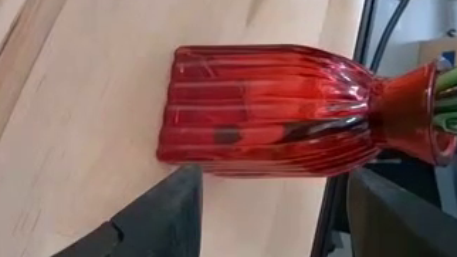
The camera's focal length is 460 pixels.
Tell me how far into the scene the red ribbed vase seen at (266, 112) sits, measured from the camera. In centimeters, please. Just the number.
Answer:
17.4
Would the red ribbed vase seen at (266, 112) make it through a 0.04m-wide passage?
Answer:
No.
